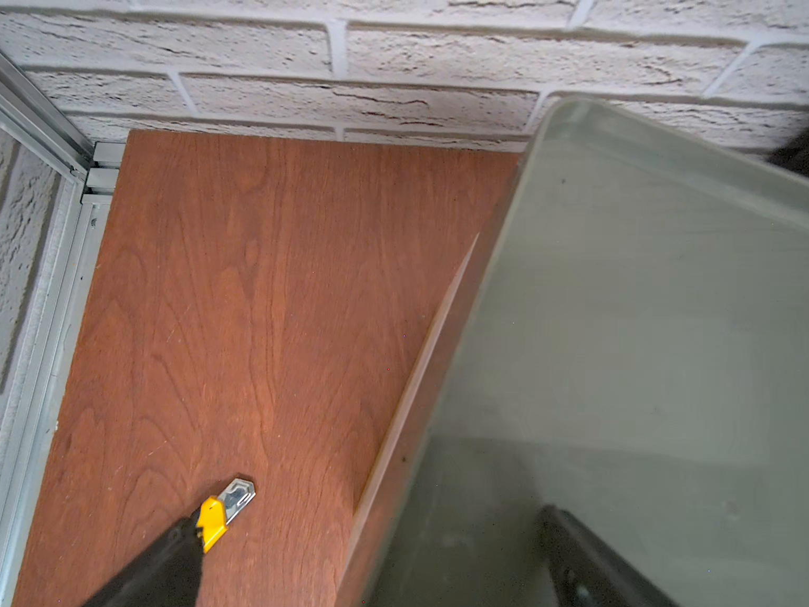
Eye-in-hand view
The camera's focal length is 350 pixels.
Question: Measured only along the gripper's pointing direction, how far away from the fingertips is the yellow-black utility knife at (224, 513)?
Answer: 128 millimetres

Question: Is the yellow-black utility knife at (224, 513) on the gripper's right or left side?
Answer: left

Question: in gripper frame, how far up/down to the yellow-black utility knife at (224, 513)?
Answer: down: 167 millimetres

